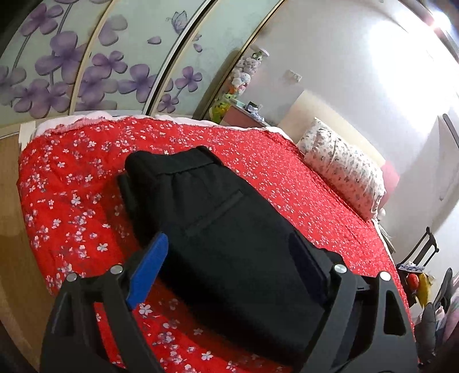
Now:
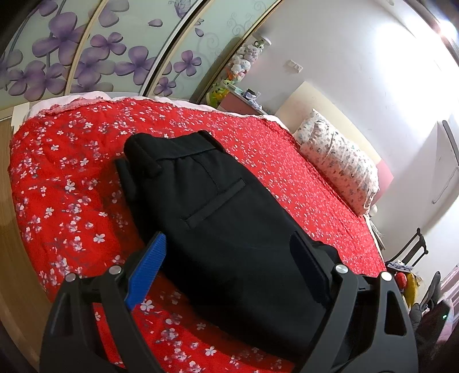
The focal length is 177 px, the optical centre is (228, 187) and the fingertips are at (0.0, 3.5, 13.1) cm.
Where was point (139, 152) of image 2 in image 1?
[139, 168]
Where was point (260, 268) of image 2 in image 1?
[258, 278]
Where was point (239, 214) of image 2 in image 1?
[237, 225]
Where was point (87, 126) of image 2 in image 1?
[91, 145]
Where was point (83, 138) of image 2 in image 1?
[87, 156]
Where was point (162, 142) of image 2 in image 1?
[161, 158]
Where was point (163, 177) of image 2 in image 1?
[161, 191]
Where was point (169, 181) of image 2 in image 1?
[167, 195]
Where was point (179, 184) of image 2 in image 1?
[177, 197]
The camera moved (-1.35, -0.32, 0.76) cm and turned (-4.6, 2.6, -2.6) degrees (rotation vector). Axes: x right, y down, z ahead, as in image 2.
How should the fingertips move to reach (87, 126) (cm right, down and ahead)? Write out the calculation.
Same point in image 1: (91, 145)
Lens distortion: too large to triangulate
Depth ≈ 15.8 cm
Right of the camera ≈ -17.7 cm
Down from the camera ≈ -7.6 cm
Offset = (right, down, depth) - fingertips = (-17.7, -7.6, 15.8) - (0.0, 3.5, 13.1) = (-17.7, -11.1, 2.7) cm
Is that point where the fingertips would close? no
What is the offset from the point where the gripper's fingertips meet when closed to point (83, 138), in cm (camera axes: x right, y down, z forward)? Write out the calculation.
Same point in image 1: (87, 156)
Lens distortion: too large to triangulate
Depth ≈ 15.0 cm
Right of the camera ≈ -17.3 cm
Down from the camera ≈ -5.9 cm
Offset = (right, down, depth) - fingertips = (-17.3, -5.9, 15.0) - (0.0, 3.5, 13.1) = (-17.3, -9.4, 1.9) cm
Is that point where the fingertips would close? no
